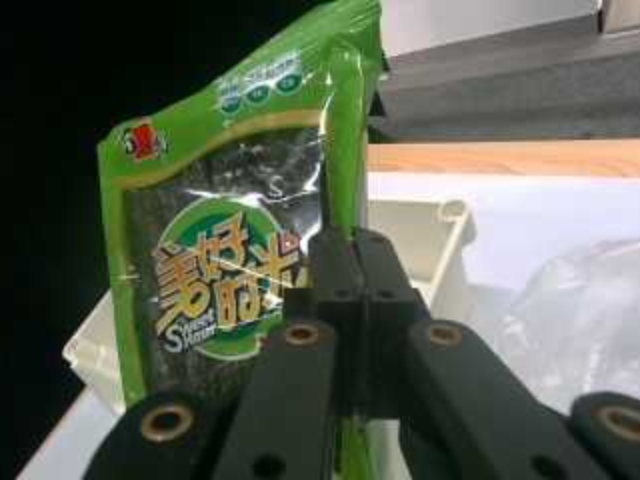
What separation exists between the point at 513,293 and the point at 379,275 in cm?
24.5

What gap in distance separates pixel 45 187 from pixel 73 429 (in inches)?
31.73

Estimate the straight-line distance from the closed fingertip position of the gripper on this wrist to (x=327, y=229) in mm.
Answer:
11

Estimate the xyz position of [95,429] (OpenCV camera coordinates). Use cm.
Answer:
(-20.9, 17.6, 39.6)

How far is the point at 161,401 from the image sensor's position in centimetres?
5.8

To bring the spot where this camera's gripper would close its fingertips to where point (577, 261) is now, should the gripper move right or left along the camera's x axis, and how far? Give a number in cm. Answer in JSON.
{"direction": "right", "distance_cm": 11.7}

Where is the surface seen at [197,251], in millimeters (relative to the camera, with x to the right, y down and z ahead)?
(-40, 4, 142)

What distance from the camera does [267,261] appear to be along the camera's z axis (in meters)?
0.129

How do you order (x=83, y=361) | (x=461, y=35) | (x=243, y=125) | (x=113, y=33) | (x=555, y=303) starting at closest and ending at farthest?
(x=243, y=125) < (x=555, y=303) < (x=83, y=361) < (x=113, y=33) < (x=461, y=35)

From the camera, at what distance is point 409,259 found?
1.072 feet

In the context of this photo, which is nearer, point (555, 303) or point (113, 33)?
point (555, 303)

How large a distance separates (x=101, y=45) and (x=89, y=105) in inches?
6.08

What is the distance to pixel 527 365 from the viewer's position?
208 mm

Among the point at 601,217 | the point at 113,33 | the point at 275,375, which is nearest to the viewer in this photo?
the point at 275,375

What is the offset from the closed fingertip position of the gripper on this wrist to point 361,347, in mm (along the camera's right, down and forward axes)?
(1, 13, -33)

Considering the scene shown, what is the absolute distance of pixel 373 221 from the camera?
318 mm

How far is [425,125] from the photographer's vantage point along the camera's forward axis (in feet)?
5.080

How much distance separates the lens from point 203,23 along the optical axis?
129.6cm

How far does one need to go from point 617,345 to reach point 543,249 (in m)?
0.103

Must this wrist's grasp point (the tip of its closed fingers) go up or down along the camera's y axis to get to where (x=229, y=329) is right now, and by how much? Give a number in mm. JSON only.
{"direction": "down", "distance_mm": 21}

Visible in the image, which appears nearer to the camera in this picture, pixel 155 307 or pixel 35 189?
pixel 155 307

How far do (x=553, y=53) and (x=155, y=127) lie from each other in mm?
1678

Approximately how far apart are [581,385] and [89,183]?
115.9 centimetres

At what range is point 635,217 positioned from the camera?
0.975 ft

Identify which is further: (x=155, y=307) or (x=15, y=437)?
(x=15, y=437)

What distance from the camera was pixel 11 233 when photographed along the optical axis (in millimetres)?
978

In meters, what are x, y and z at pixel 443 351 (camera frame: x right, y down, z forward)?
(0.019, 0.017, 0.067)
